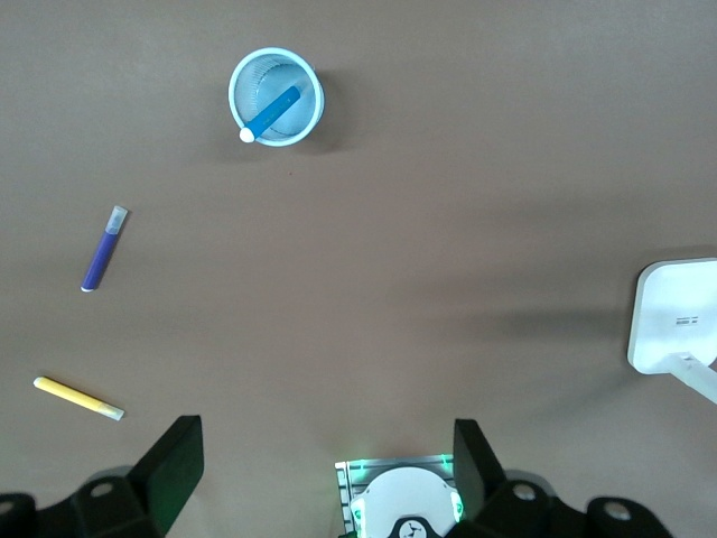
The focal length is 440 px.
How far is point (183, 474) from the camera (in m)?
0.13
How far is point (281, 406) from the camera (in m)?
0.66
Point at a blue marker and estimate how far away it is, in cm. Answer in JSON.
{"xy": [101, 258], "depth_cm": 57.4}
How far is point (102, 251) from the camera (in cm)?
57.1
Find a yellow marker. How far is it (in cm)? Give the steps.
Location: (43, 383)
Edge pixels: (35, 380), (121, 415)
Span in the image = √((121 - 35)² + (415 - 380)²) = 93 px
True span ≈ 13.2 cm
Distance = focal length × true span / span in the image = 440 × 13.2 / 93 = 62.5 cm
